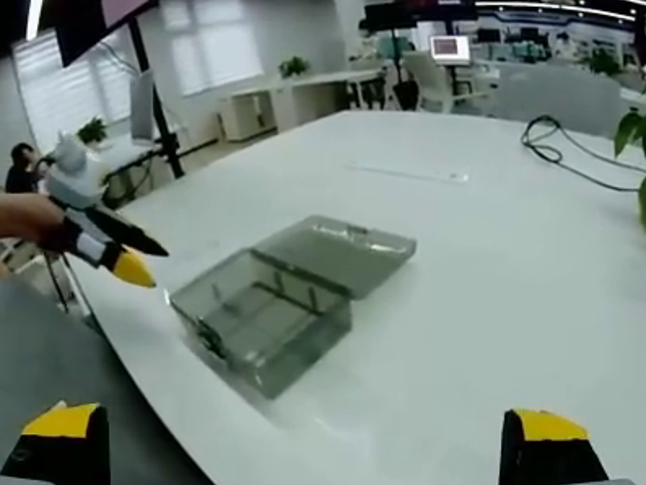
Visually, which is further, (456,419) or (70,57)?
(70,57)

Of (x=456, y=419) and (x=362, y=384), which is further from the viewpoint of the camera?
(x=362, y=384)

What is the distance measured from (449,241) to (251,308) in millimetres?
261

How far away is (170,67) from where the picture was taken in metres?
4.28

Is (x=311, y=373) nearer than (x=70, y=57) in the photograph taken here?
Yes

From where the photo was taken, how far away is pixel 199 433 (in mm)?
241

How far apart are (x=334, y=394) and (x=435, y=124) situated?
3.103 ft

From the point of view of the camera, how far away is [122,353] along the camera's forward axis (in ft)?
1.10

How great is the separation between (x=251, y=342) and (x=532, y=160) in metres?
0.68

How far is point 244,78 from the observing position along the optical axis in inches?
200.66

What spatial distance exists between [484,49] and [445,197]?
647.9cm

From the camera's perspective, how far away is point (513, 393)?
226 millimetres

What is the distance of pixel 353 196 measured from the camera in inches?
23.52

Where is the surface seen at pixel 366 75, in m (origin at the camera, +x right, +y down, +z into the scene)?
(0.511, -1.892, 3.569)

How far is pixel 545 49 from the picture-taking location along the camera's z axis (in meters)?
4.54

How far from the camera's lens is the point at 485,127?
35.78 inches

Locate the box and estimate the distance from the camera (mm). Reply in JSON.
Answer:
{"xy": [264, 310], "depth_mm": 370}

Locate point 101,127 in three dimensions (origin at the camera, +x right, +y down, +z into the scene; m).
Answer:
(-2.211, -1.198, 2.832)
